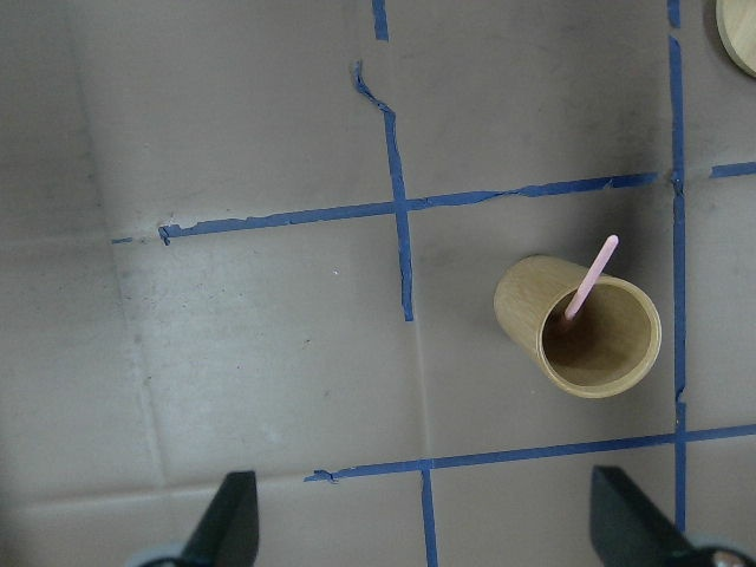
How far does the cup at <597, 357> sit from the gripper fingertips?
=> Something like 11.5 inches.
